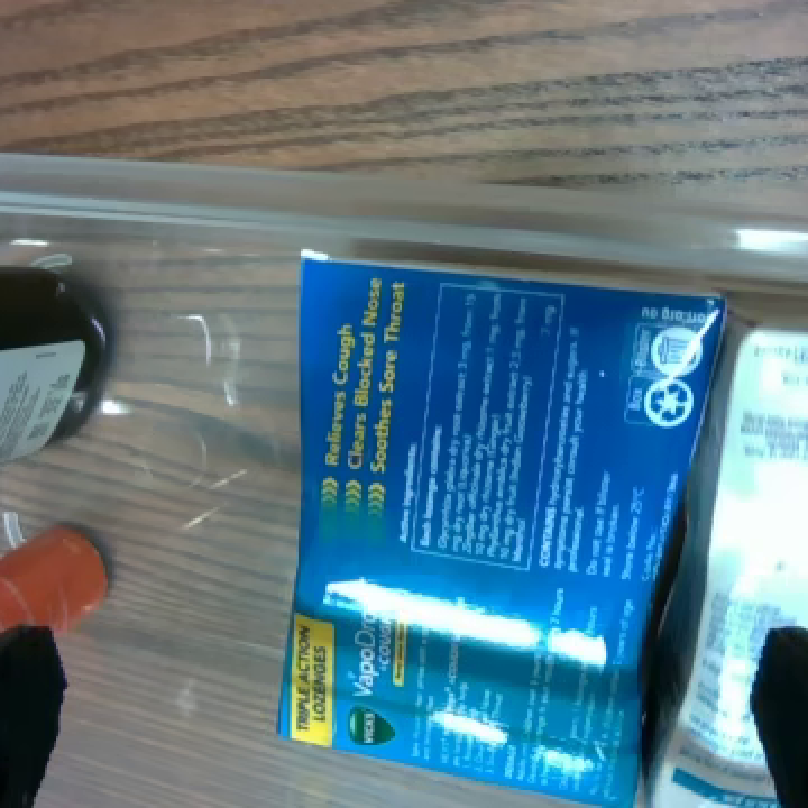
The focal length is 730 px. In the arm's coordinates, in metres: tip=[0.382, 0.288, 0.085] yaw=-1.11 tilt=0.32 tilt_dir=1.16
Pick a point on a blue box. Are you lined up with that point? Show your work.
Blue box: at (506, 393)
Going straight down, the gripper lands at: (452, 529)
Offset right in the image ≈ 0.009 m
Offset up in the image ≈ 0.028 m
Image right, in the arm's axes = (cos(yaw), sin(yaw)) = (cos(-1.11), sin(-1.11)) = (0.445, -0.896)
Image up, in the arm's axes = (-sin(yaw), cos(yaw)) = (0.896, 0.445)
Move = offset right × image right + offset up × image up = 0.009 × (0.445, -0.896) + 0.028 × (0.896, 0.445) = (0.029, 0.004) m
New position = tip + move = (0.382, 0.288) + (0.029, 0.004) = (0.411, 0.292) m
Distance to move = √(0.029² + 0.004²) = 0.029 m
Lined up (within 0.02 m)? 0.029 ≥ 0.02, so no
